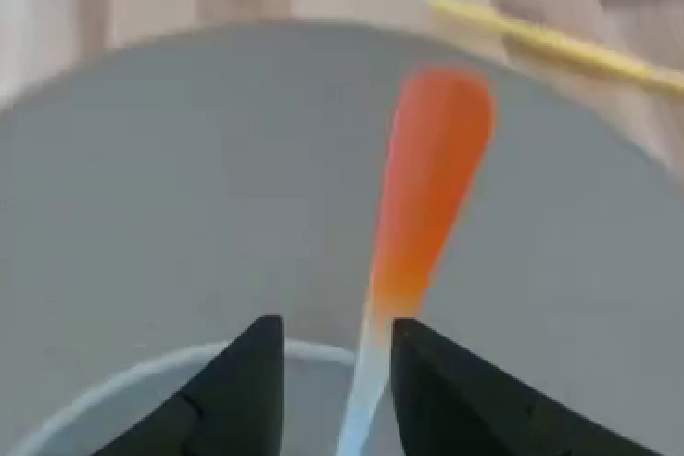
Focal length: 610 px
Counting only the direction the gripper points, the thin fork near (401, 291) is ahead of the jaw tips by 9.7 centimetres.
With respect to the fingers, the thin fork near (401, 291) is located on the right.
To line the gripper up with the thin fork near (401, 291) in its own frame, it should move 3.2 centimetres right and 3.7 centimetres down.
